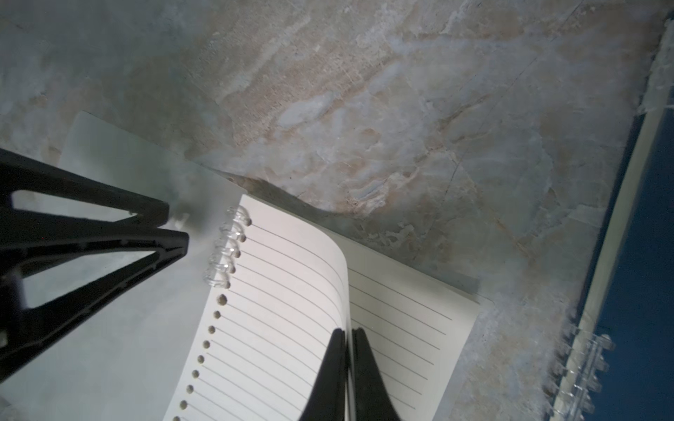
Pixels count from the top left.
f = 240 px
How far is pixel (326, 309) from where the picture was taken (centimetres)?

approximately 14.2 centimetres

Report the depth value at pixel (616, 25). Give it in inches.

approximately 5.1 inches

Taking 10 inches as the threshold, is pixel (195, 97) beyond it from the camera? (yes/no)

no

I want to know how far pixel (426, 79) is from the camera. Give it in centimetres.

approximately 14.2 centimetres

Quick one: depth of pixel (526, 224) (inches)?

approximately 5.2 inches

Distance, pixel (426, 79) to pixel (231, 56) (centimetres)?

approximately 12.9 centimetres

